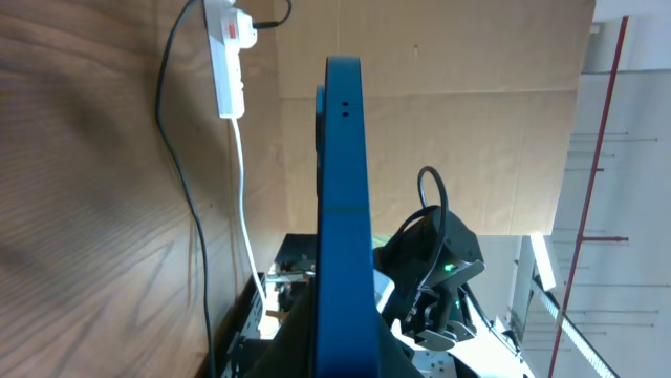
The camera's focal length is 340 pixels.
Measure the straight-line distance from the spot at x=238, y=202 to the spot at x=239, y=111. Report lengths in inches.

6.0 inches.

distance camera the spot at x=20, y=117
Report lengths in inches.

8.4 inches.

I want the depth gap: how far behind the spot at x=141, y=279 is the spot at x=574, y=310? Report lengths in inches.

124.6 inches.

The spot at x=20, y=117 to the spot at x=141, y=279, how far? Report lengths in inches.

7.0 inches.

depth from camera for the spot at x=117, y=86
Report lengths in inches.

11.9 inches.

